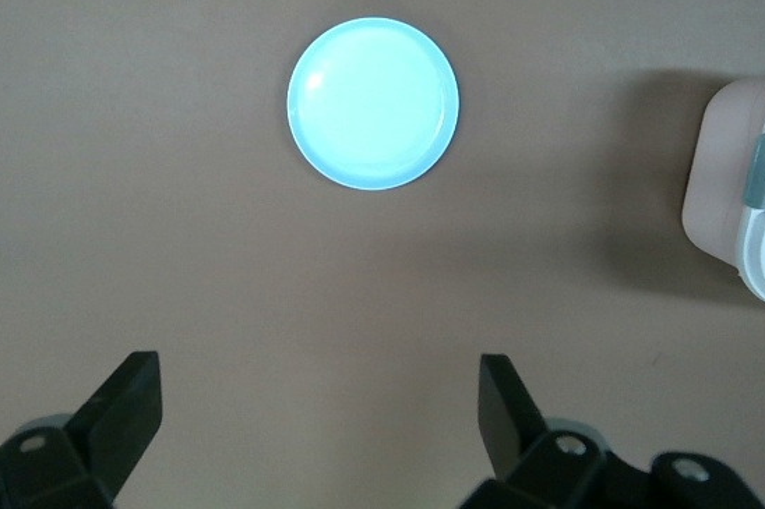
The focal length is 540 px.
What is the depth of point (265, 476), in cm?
66.5
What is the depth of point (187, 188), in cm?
61.8
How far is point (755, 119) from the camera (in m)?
0.487
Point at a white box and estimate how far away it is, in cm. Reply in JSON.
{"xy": [757, 258], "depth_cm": 47.2}
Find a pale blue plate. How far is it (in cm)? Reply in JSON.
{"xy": [374, 102], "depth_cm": 59.8}
